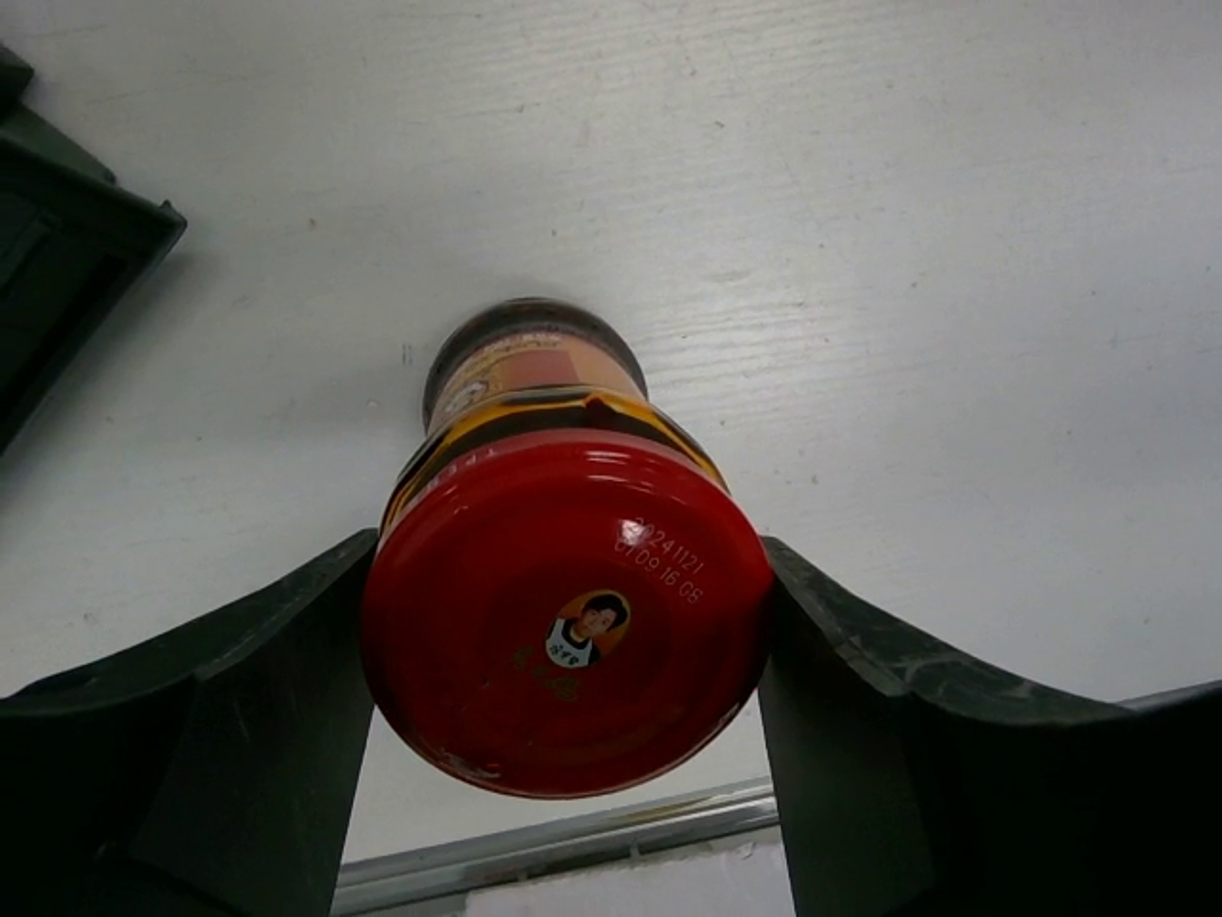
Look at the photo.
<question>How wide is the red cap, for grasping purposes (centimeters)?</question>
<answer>6.2 centimeters.</answer>
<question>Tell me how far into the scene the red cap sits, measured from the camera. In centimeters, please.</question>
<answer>11.5 centimeters.</answer>
